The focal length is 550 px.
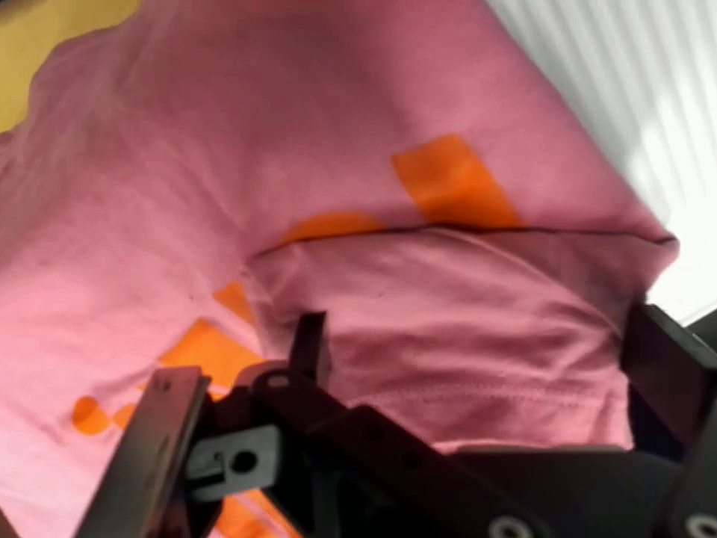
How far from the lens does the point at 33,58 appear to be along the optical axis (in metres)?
0.37

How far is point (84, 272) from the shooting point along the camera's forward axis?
15.1 cm

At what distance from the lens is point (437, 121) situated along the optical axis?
13.2 centimetres

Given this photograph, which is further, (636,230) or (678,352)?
(636,230)

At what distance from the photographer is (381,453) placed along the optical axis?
87 mm

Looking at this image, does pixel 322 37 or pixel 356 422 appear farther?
pixel 322 37

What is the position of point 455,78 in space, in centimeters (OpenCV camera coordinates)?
(2.3, -4.4, 12.7)

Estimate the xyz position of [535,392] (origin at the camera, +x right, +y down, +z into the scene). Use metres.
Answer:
(0.050, 0.035, 0.153)

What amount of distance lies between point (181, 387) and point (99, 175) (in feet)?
0.21

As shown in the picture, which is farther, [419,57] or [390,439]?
[419,57]

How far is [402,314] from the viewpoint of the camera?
0.15m

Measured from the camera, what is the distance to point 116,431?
168mm

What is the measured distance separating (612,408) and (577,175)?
0.229 feet

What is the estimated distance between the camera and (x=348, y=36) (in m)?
0.12

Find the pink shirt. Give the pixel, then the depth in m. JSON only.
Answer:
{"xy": [351, 111], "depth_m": 0.131}

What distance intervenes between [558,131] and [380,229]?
5.1cm

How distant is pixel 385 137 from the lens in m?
0.13

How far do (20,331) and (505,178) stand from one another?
13.9 cm
